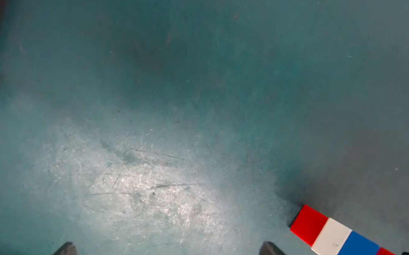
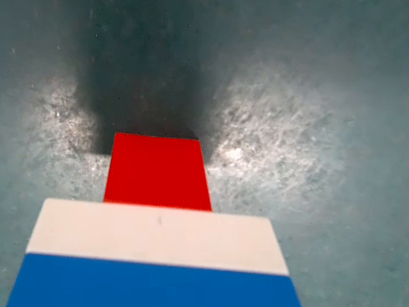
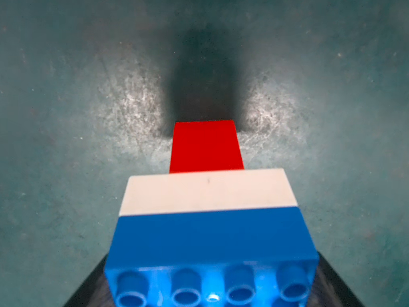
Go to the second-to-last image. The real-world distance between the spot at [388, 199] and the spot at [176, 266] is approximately 107 millimetres.
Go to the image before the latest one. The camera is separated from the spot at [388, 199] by 160 millimetres.
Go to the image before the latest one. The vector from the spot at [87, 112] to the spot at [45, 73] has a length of 20 millimetres.
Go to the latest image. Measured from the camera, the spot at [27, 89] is 127 millimetres away.
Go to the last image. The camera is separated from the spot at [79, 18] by 109 millimetres.
